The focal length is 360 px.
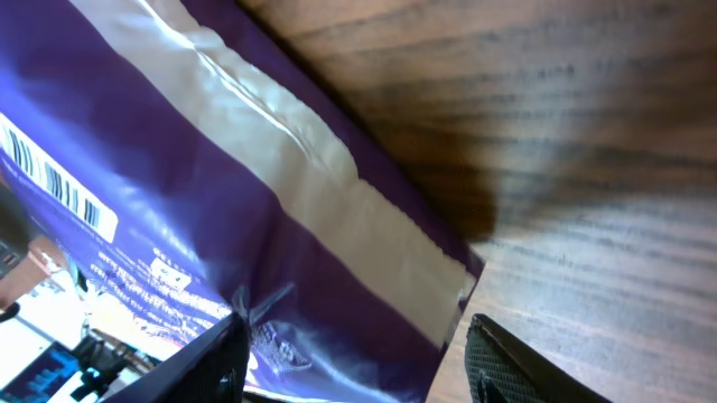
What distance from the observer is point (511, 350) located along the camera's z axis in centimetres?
7.1

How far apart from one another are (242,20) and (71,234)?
0.254ft

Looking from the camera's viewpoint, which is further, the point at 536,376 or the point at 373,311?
the point at 373,311

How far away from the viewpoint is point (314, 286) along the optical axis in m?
0.087

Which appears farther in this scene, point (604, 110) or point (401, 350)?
point (401, 350)

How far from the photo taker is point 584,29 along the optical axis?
6.2 centimetres

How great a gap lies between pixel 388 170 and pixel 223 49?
51 mm

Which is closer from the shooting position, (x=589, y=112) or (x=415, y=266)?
(x=589, y=112)

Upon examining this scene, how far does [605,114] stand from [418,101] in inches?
1.49

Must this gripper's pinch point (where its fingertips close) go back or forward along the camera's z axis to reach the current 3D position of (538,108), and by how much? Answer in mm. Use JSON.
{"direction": "back", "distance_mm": 21}

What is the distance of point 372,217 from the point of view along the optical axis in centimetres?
9.3

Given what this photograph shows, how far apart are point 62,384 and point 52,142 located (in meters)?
3.035

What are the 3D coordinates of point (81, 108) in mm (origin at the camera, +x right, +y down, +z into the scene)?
(-60, -20, 78)

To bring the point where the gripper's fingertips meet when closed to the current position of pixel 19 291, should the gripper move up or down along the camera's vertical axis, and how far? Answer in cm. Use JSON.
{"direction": "down", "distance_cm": 14.8}

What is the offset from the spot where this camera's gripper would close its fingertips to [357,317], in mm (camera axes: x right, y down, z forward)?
(1, -6, -6)

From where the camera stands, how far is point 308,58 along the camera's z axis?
94 mm

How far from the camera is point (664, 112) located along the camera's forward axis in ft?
0.209

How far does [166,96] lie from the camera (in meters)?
0.084

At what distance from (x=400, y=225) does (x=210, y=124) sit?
53mm

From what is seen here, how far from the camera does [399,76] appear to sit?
0.278ft

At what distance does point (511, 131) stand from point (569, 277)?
4.7 centimetres

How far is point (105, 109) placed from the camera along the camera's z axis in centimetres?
8.0

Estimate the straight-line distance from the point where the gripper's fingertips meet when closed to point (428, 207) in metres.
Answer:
0.040

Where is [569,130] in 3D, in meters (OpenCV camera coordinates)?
(0.044, -0.014, 0.074)

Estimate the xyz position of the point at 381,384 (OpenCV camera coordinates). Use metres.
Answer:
(0.007, 0.047, 0.091)
